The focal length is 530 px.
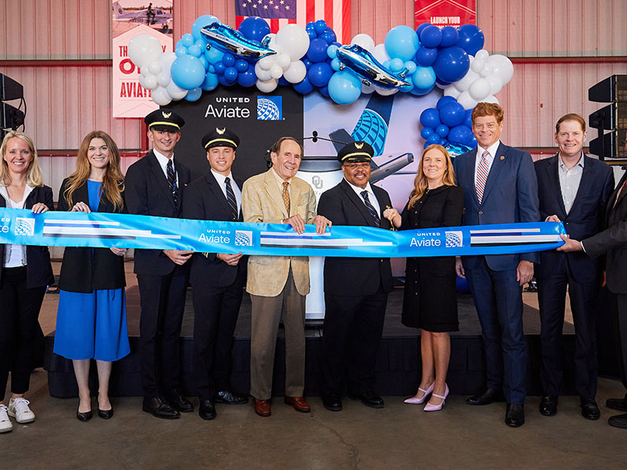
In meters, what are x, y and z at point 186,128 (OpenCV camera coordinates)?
(-1.39, -1.17, 5.88)

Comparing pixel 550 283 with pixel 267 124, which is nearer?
pixel 550 283

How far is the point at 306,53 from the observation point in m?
5.28

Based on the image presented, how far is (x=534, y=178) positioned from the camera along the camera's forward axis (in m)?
2.95

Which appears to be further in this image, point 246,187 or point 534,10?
point 534,10

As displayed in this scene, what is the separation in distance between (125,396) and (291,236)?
1506 mm

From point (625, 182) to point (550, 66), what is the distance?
9.95 m

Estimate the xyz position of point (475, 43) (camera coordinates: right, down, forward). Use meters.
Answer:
(1.60, -1.89, 5.25)

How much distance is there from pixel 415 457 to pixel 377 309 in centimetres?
84

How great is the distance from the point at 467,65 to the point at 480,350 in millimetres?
3028

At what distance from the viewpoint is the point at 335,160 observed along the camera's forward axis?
4990 mm

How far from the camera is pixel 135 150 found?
38.3 ft

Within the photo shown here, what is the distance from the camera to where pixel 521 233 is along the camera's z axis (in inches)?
114

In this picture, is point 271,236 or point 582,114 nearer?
point 271,236

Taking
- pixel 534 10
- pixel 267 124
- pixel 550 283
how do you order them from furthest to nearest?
1. pixel 534 10
2. pixel 267 124
3. pixel 550 283

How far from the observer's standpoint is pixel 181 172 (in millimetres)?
3107

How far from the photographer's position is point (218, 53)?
5.11 metres

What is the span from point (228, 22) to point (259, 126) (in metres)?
6.17

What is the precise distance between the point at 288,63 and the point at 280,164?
2.50 metres

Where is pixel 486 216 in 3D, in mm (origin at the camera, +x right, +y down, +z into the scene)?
(967, -103, 2975)

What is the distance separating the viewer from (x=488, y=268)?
9.82 feet

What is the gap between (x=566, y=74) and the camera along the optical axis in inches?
455

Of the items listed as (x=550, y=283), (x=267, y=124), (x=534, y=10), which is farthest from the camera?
(x=534, y=10)
